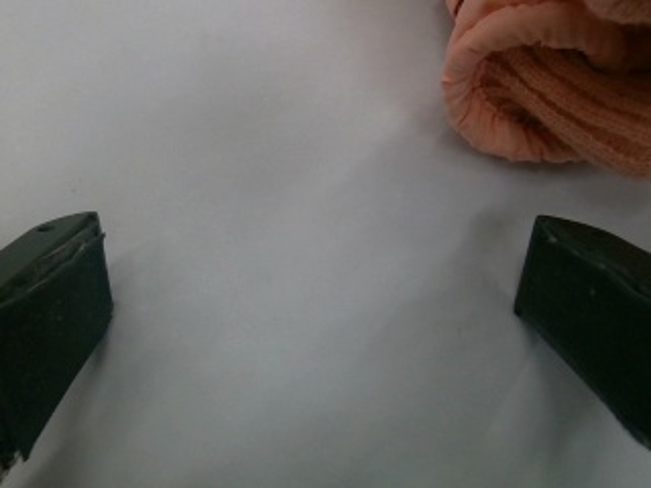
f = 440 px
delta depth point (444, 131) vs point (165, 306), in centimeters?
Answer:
roughly 3 cm
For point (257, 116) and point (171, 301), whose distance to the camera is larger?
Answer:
point (257, 116)
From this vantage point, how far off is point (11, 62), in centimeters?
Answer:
roughly 12 cm
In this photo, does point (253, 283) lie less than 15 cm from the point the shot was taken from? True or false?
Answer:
true
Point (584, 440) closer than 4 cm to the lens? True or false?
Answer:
false
